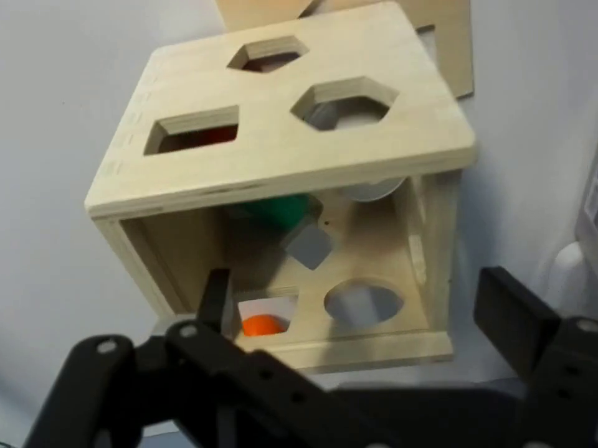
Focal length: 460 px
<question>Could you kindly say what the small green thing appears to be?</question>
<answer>A green toy block</answer>
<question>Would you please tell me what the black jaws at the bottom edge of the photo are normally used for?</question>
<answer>They are normally used for gripping and holding objects.</answer>
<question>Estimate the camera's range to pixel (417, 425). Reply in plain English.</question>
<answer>It's roughly 9 centimeters from the lens.</answer>
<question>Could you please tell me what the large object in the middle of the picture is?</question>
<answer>A wooden shape-sorter box</answer>
